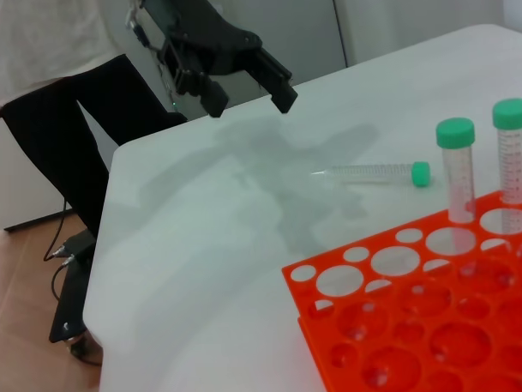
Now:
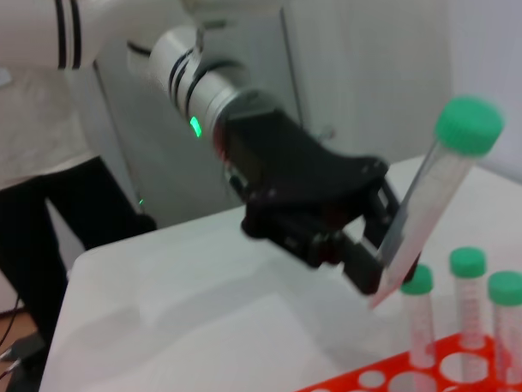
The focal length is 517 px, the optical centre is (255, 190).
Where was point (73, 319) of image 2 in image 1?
[116, 207]
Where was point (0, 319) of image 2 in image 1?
[51, 220]
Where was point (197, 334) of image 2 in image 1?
[236, 213]
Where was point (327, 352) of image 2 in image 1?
[363, 221]
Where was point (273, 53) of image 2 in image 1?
out of view
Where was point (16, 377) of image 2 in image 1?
[72, 271]
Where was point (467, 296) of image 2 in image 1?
[511, 149]
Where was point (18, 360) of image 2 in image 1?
[72, 256]
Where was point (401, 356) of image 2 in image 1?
[440, 214]
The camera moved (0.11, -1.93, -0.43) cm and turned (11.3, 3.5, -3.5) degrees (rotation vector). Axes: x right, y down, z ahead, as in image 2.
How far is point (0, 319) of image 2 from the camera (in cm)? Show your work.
In image 1: (51, 220)
Lens distortion: small
Corrected for the turn = (51, 220) rotated by (-11.3, -3.5, 3.5) degrees = (2, 313)
Disparity in y = 313 - 319 = -6 px, too small to triangulate
Depth ≈ 259.8 cm
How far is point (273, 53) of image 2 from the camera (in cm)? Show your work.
In image 1: out of view, so can't triangulate
Depth ≈ 183.5 cm
